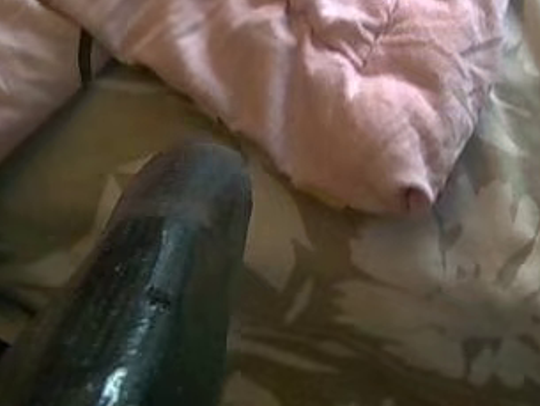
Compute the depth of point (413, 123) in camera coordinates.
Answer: about 24.0 cm
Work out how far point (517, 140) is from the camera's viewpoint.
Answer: about 26.6 cm
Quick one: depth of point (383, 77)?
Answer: about 25.1 cm
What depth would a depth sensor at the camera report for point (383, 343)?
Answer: about 30.4 cm
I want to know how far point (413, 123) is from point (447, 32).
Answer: about 4.0 cm
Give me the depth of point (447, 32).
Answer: about 25.2 cm
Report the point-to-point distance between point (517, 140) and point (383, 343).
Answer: about 10.3 cm
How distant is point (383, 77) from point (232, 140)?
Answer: about 6.4 cm
